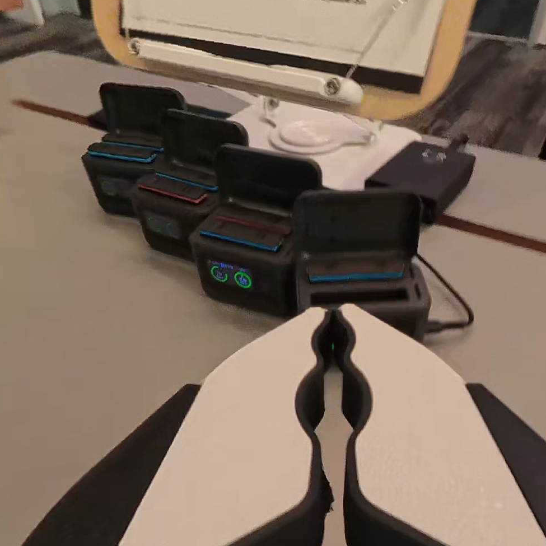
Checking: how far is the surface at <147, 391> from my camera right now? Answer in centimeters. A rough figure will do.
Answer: 28
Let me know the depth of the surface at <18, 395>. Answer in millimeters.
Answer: 283
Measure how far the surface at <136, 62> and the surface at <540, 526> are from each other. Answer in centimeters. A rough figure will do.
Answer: 49
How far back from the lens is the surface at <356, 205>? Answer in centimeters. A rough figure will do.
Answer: 27
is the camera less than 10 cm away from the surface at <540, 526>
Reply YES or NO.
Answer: YES
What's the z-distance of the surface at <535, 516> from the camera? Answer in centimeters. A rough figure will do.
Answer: 6
